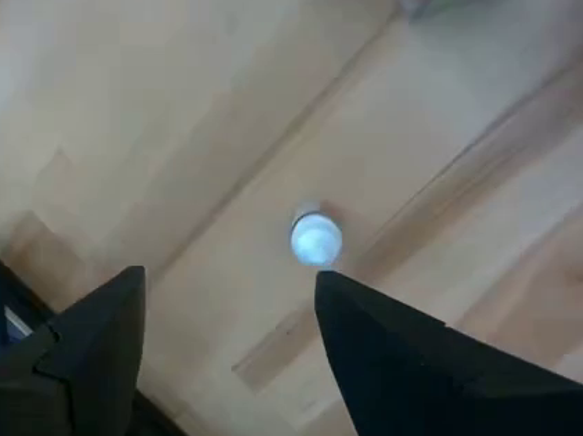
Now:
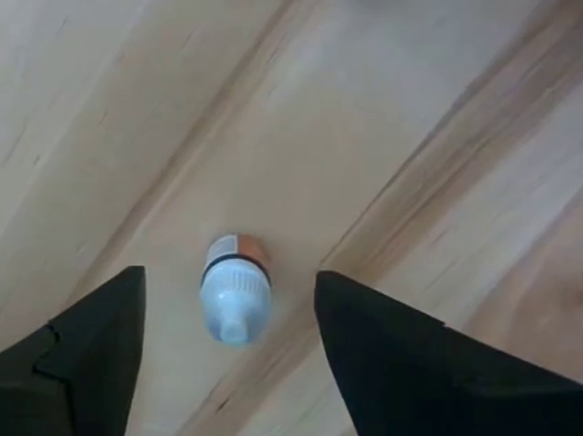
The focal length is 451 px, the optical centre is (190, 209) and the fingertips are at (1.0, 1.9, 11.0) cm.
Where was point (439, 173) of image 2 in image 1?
[474, 174]
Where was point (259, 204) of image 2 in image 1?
[336, 180]
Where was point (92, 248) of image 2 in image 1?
[206, 205]
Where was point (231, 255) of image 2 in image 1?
[314, 213]
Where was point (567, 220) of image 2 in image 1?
[575, 218]
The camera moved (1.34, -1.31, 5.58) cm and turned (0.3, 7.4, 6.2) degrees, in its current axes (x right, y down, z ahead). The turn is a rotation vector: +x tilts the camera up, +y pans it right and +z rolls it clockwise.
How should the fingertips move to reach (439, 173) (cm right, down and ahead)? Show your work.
Match in image 1: (474, 174)
Lens distortion: small
Corrected for the turn = (474, 174) rotated by (-0.3, -7.4, -6.2) degrees = (394, 153)
Parallax in x = 394 - 439 = -45 px
Pixels from centre = 394 - 190 = 204 px
Depth = (focal length * move right - pixels from centre * move ahead) / parallax = (451 * 1.34 - 204 * 5.58) / (-45) = (604.34 - 1138.32) / (-45) = -533.98 / (-45) = 11.9 cm
Right of the camera = (x - centre x) * depth / focal length = (439 - 190) * 11.9 / 451 = 6.6 cm
Down from the camera = (y - centre y) * depth / focal length = (173 - 209) * 11.9 / 451 = -0.9 cm
Offset = (right, down, depth) - fingertips = (6.6, -0.9, 11.9) - (1.0, 1.9, 11.0) = (5.6, -2.8, 0.9) cm
Would closing now pinch that exact spot? no
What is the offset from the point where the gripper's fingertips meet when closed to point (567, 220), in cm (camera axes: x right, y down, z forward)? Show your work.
Match in image 1: (575, 218)
Lens distortion: small
Corrected for the turn = (575, 218) rotated by (-0.3, -7.4, -6.2) degrees = (483, 185)
Parallax in x = 483 - 567 = -84 px
Pixels from centre = 483 - 190 = 293 px
Depth = (focal length * move right - pixels from centre * move ahead) / parallax = (451 * 1.34 - 293 * 5.58) / (-84) = (604.34 - 1634.94) / (-84) = -1030.6 / (-84) = 12.3 cm
Right of the camera = (x - centre x) * depth / focal length = (567 - 190) * 12.3 / 451 = 10.3 cm
Down from the camera = (y - centre y) * depth / focal length = (220 - 209) * 12.3 / 451 = 0.3 cm
Offset = (right, down, depth) - fingertips = (10.3, 0.3, 12.3) - (1.0, 1.9, 11.0) = (9.3, -1.6, 1.3) cm
Would closing now pinch that exact spot? no
